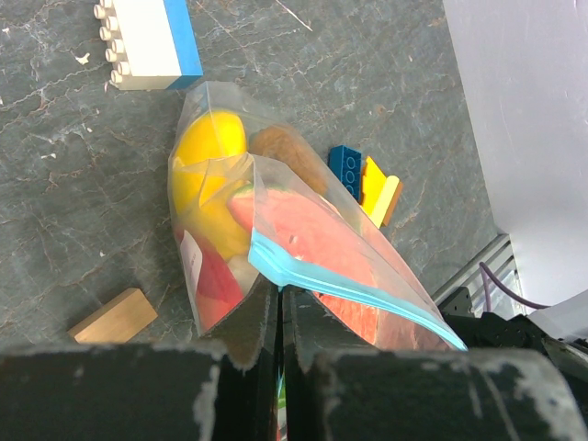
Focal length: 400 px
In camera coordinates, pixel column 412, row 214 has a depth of 55 cm.
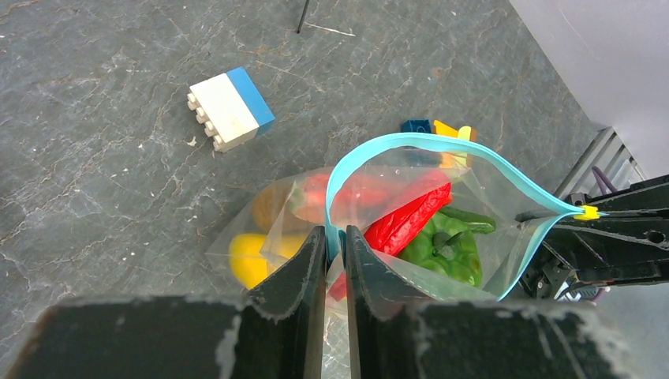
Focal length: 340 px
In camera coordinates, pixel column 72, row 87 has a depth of 31 cm.
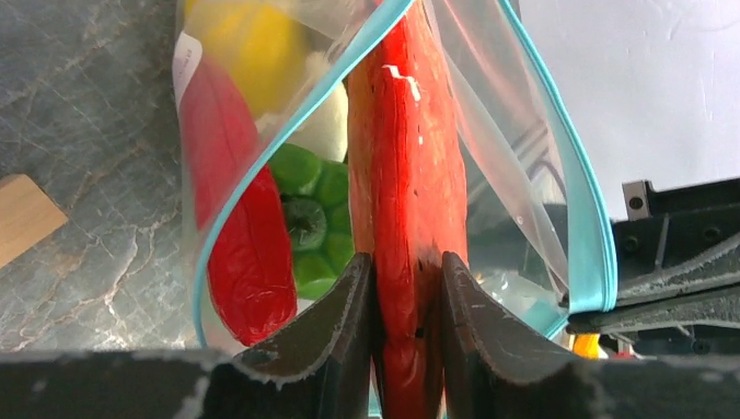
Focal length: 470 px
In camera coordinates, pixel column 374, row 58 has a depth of 14 cm.
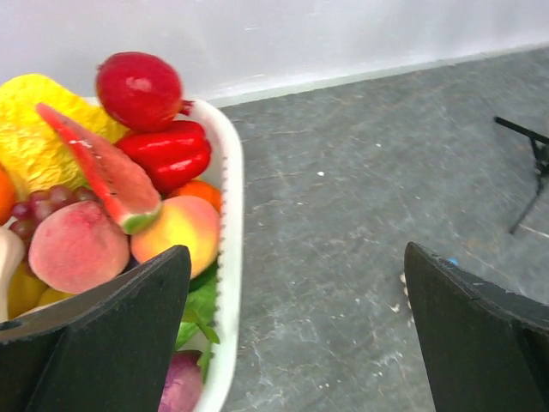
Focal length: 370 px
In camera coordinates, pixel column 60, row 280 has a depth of 30 cm.
